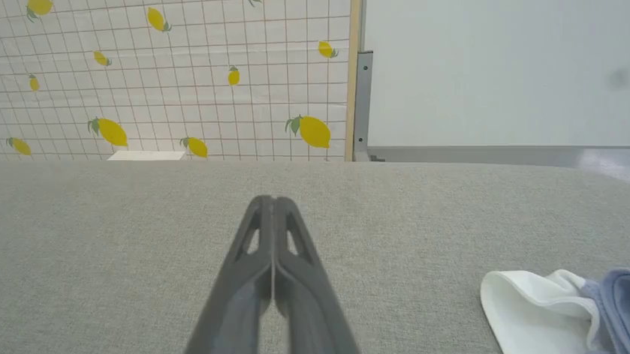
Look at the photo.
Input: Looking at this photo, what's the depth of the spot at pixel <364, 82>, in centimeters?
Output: 98.1 cm
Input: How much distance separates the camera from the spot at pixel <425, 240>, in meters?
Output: 0.343 m
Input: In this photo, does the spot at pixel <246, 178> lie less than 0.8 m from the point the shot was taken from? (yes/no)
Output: yes
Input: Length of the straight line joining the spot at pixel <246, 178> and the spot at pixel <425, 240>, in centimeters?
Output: 21.1 cm
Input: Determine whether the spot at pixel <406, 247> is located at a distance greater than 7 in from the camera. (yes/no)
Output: yes
